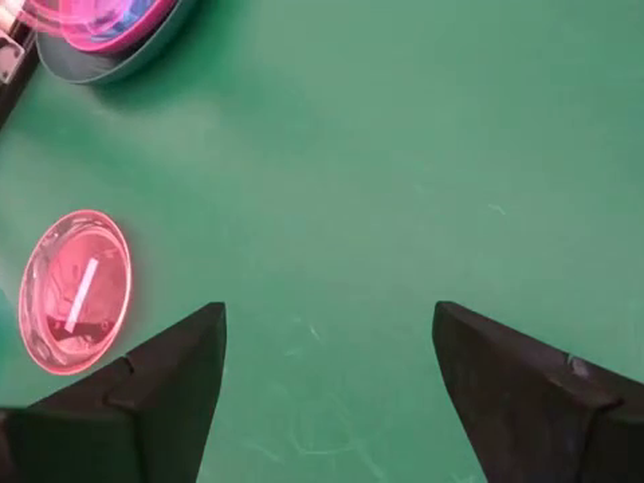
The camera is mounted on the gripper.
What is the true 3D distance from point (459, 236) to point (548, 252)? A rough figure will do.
about 5 cm
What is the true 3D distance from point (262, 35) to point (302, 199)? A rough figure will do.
about 17 cm
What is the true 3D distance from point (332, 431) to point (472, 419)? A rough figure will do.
about 22 cm
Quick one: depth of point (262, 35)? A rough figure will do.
about 39 cm
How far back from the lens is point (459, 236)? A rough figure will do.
about 28 cm
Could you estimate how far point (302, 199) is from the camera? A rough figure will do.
about 33 cm
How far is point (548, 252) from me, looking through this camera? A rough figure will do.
about 26 cm
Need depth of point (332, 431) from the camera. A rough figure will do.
about 29 cm
